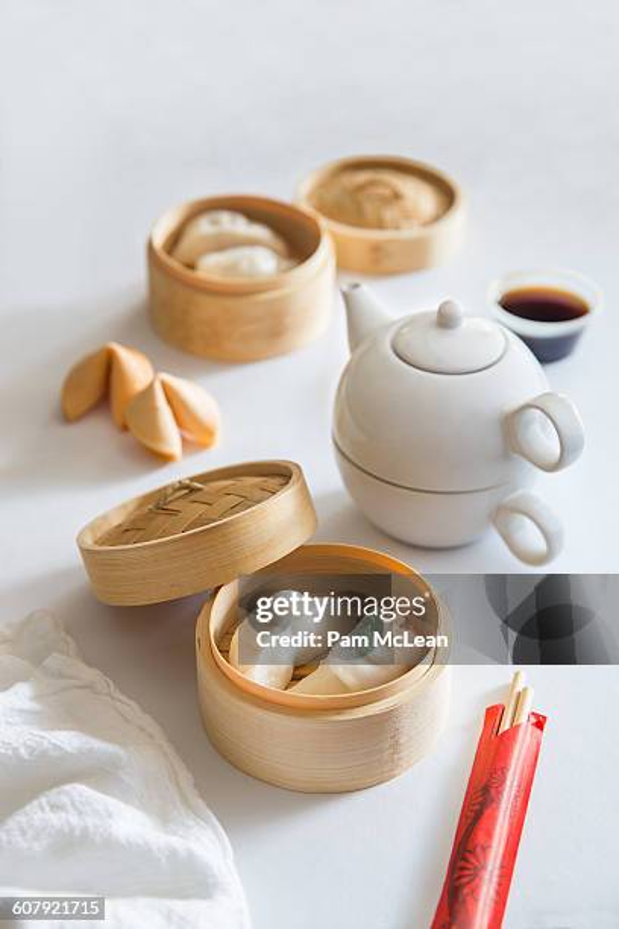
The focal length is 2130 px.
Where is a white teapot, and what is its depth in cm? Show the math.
Location: (449, 427)
Opposite edges: (346, 290), (553, 557)
Size in pixels = √((553 − 346)² + (557 − 290)²) = 338 px
Real size ≈ 19.2 cm
Distance from the camera = focal length × real size ÷ size in pixels = 2130 × 19.2 ÷ 338 = 121.0 cm
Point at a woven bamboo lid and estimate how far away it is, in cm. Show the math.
Location: (196, 532)
Opposite edges: (87, 571), (308, 495)
Size in pixels = √((308 − 87)² + (571 − 495)²) = 234 px
Real size ≈ 12.7 cm
Distance from the camera = focal length × real size ÷ size in pixels = 2130 × 12.7 ÷ 234 = 115.6 cm
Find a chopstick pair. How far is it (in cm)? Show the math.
Location: (493, 814)
Opposite edges: (466, 926), (524, 677)
Size in pixels = √((524 − 466)² + (926 − 677)²) = 256 px
Real size ≈ 12.8 cm
Distance from the camera = focal length × real size ÷ size in pixels = 2130 × 12.8 ÷ 256 = 106.5 cm
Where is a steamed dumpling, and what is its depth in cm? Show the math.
Location: (354, 671)
Opposite edges: (290, 689), (405, 653)
Size in pixels = √((405 − 290)² + (689 − 653)²) = 121 px
Real size ≈ 6.3 cm
Distance from the camera = focal length × real size ÷ size in pixels = 2130 × 6.3 ÷ 121 = 110.9 cm
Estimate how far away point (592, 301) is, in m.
1.462
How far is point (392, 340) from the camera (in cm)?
122.9
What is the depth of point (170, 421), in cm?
135.7
